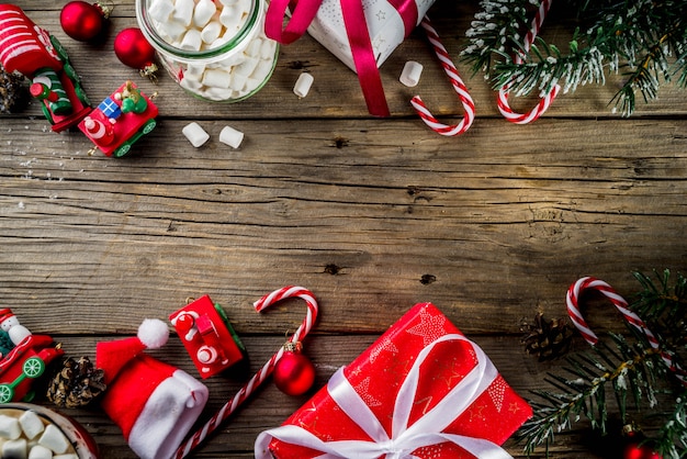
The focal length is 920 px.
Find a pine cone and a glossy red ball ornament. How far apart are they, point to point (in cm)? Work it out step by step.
Pine cone: pixel (76, 383), depth ≈ 73.0 cm
Glossy red ball ornament: pixel (294, 373), depth ≈ 72.9 cm
Offset in the image plane ≈ 17.4 cm
Depth offset = 73.0 - 72.9 = 0.1 cm
Straight-line distance = √(offset in the image plane² + depth offset²) = √(17.4² + 0.1²) = 17.4 cm
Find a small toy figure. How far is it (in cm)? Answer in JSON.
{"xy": [207, 336], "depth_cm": 72.9}
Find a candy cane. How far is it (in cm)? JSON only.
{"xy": [455, 87], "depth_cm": 78.5}
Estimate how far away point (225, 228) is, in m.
0.79
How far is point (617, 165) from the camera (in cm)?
79.0
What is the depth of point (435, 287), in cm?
77.9
